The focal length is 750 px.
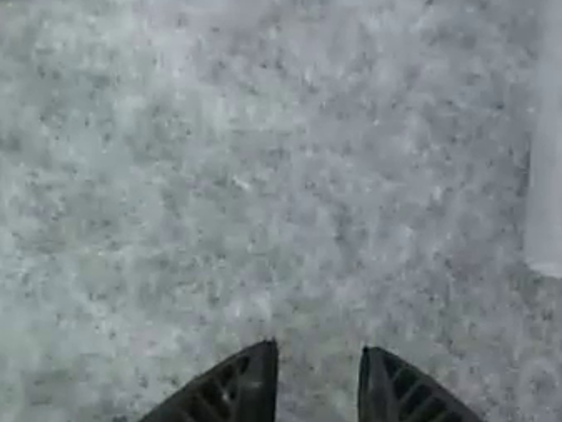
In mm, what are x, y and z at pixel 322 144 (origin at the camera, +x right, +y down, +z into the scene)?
(8, -13, 142)

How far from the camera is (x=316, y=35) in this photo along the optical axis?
0.474 ft

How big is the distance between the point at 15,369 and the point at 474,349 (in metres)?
0.082

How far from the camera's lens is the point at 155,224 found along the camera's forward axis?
13.9 cm

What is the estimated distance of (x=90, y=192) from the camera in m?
0.139

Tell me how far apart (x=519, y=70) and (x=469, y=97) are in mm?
12

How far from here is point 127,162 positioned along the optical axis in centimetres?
14.0

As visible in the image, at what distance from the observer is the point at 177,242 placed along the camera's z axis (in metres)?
0.138

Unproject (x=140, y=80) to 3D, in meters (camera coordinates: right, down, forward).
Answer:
(-0.025, -0.024, 0.143)

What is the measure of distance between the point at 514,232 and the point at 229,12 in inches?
2.68

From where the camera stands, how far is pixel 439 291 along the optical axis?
5.46 inches

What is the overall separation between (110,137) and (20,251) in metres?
0.025

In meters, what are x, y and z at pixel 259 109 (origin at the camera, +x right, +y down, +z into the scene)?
(-0.004, -0.019, 0.142)

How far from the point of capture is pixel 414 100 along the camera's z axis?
0.470 feet

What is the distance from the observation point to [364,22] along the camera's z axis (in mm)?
145

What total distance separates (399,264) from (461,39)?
4.6cm

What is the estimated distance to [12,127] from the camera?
0.141m
